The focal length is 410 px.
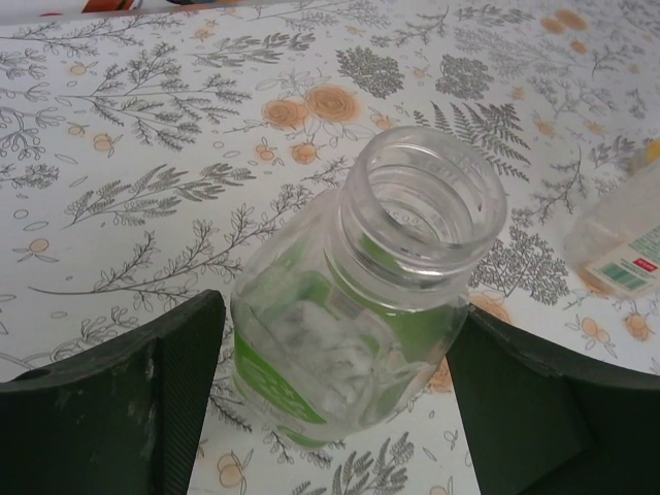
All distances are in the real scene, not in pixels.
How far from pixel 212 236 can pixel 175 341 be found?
0.138 m

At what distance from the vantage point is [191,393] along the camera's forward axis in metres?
0.114

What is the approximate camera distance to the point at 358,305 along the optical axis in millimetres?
106

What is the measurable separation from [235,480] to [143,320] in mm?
89

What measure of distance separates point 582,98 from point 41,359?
0.479 metres

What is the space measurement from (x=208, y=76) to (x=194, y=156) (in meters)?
0.078

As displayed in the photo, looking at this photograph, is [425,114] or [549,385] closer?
[549,385]

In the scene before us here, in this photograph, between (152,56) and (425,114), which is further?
(425,114)

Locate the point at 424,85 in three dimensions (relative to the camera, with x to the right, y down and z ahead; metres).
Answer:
(0.085, -0.141, 0.348)

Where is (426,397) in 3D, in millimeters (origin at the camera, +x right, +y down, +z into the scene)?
(54, 80, 216)

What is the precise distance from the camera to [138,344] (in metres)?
0.090

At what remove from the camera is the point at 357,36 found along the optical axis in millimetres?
362

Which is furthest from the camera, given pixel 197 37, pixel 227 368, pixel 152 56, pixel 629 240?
pixel 197 37

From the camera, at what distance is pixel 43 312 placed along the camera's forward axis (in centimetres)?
19.5

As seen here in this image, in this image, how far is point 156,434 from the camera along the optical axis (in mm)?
94

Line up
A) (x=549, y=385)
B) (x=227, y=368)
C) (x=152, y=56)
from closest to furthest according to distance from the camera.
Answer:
1. (x=549, y=385)
2. (x=227, y=368)
3. (x=152, y=56)

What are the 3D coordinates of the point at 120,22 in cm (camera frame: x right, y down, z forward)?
(-15.8, -17.3, 30.6)

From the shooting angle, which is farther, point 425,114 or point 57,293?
point 425,114

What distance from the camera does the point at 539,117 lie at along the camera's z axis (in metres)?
0.362

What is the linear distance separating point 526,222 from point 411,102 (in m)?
0.132

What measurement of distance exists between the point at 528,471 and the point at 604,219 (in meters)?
0.242

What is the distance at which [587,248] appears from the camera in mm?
283

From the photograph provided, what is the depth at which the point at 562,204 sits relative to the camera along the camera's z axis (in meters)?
0.312
